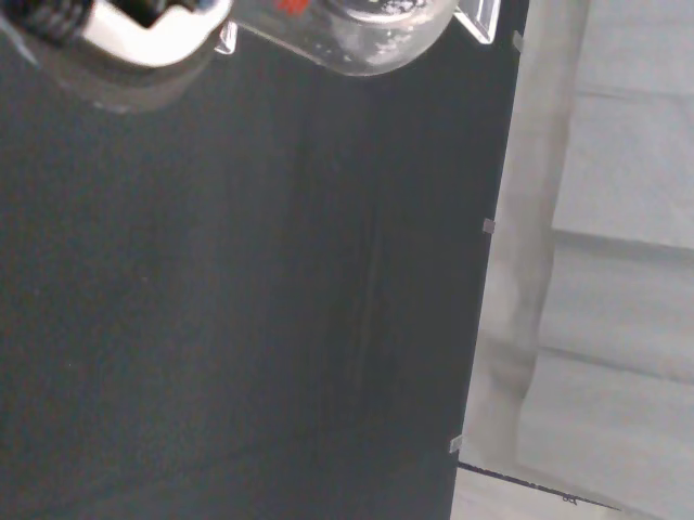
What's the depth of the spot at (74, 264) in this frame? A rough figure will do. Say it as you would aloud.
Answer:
thirty-four centimetres
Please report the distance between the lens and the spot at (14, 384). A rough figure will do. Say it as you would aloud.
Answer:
thirty-two centimetres
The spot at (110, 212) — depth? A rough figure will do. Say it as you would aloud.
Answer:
thirty-six centimetres
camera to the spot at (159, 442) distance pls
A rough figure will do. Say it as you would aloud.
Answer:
forty-one centimetres
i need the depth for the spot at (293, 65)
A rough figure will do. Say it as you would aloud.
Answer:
forty-seven centimetres
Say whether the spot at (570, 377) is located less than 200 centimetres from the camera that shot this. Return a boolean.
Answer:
true
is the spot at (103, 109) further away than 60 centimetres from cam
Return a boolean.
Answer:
false
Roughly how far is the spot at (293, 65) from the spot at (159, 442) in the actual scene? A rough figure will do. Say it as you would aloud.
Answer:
twenty-seven centimetres
